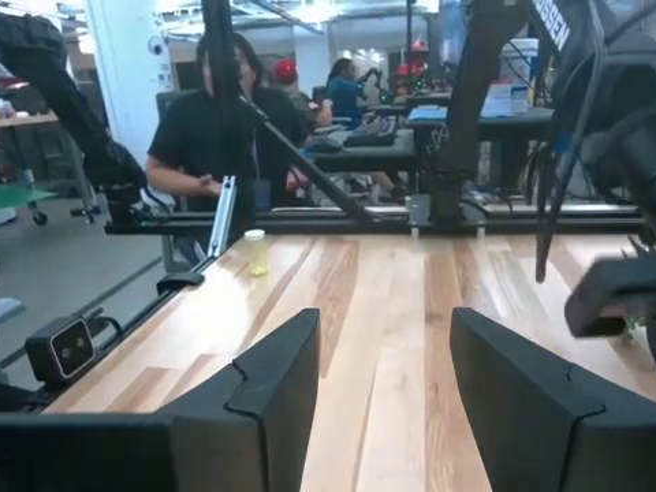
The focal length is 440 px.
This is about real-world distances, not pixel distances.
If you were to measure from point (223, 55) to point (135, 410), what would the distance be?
0.565 metres

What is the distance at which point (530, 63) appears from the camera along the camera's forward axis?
1.407m

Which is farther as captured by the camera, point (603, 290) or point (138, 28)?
point (138, 28)

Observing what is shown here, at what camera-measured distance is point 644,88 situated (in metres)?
0.278

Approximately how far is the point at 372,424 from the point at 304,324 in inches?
11.17

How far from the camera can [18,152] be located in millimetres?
3748

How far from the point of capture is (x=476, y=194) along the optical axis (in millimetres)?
832

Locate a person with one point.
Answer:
(213, 130)

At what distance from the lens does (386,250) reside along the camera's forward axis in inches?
27.73

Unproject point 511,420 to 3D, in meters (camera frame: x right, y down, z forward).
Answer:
(0.031, 0.030, 0.074)

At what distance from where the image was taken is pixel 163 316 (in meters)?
0.541

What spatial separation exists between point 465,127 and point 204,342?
456mm

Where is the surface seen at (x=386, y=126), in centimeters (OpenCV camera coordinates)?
(20.6, -42.0, 156.1)

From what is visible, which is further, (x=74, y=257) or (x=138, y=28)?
(x=138, y=28)

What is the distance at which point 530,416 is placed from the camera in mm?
68

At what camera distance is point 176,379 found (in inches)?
16.47

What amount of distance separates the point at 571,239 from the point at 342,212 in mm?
393

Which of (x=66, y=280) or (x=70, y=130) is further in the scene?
(x=66, y=280)
